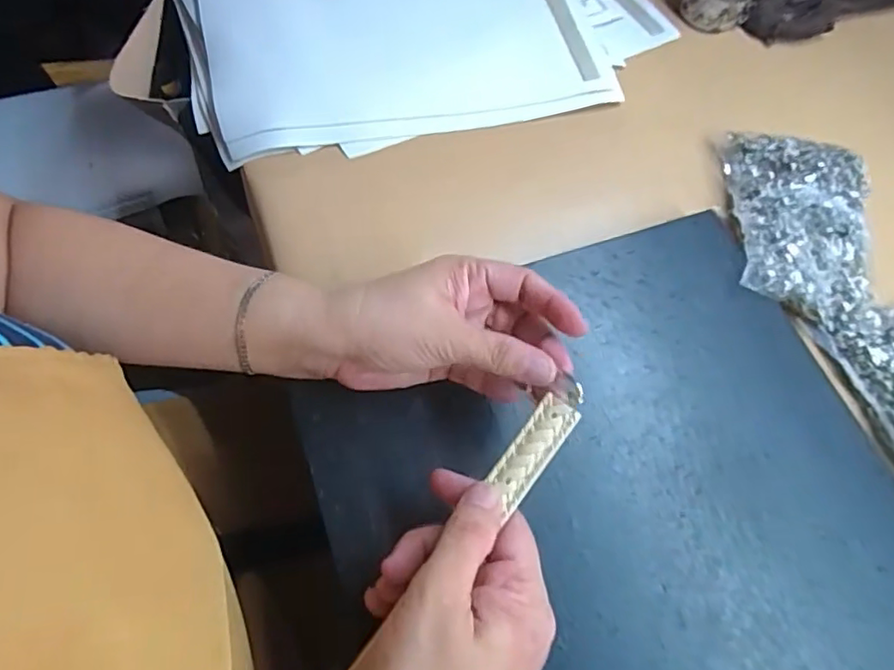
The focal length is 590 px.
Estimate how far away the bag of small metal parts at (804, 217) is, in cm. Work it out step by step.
Edge pixels: (809, 140), (809, 324)
Physical size ≈ 12.1 cm
Size in pixels = 324 - 140 = 184 px
Depth = focal length × physical size / size in pixels = 590 × 12.1 / 184 = 38.8 cm
